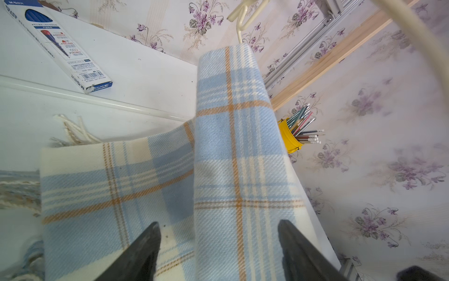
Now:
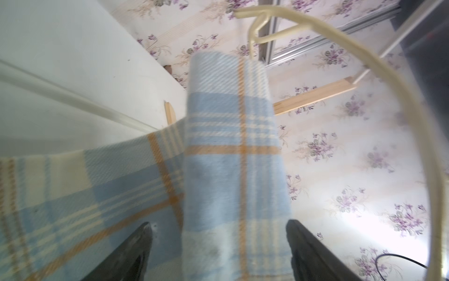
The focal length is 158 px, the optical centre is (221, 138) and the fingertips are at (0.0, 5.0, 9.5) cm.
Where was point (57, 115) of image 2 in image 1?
[151, 123]
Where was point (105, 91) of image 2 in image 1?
[177, 107]
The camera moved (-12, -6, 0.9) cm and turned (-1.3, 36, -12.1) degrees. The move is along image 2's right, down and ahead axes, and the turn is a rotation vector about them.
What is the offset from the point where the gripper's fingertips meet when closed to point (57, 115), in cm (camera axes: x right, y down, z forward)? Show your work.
Match in image 1: (151, 123)
Lens distortion: small
With the camera's turn undone = (151, 123) rotated by (1.3, -36, 12.1) degrees = (-39, 63)
Shift in x = -39 - 57 = -96 px
Pixels from centre = -39 - 221 = -260 px
Depth = (focal length × move right - pixels from centre × move ahead) / shift = (158 × (-12) - (-260) × 0.9) / (-96) = (-1896 - (-234)) / (-96) = -1662 / (-96) = 17.3 cm
Right of the camera = (x - centre x) × depth / focal length = (57 - 221) × 17.3 / 158 = -18.0 cm
Down from the camera = (y - centre y) × depth / focal length = (115 - 138) × 17.3 / 158 = -2.5 cm
Offset = (right, down, depth) - fingertips = (-18.0, -2.5, 17.3) - (0.0, 5.0, 9.5) = (-18.0, -7.5, 7.8) cm
Between the fingers? no
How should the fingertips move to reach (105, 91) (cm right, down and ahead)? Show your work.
Match in image 1: (177, 107)
Lens distortion: small
With the camera's turn undone = (177, 107) rotated by (1.3, -36, 12.1) degrees = (37, 58)
Shift in x = 37 - 105 = -68 px
Pixels from centre = 37 - 221 = -184 px
Depth = (focal length × move right - pixels from centre × move ahead) / shift = (158 × (-12) - (-184) × 0.9) / (-68) = (-1896 - (-165.6)) / (-68) = -1730.4 / (-68) = 25.4 cm
Right of the camera ≈ -18.7 cm
Down from the camera ≈ -7.1 cm
Offset = (right, down, depth) - fingertips = (-18.7, -7.1, 25.4) - (0.0, 5.0, 9.5) = (-18.7, -12.1, 15.9) cm
Between the fingers? no
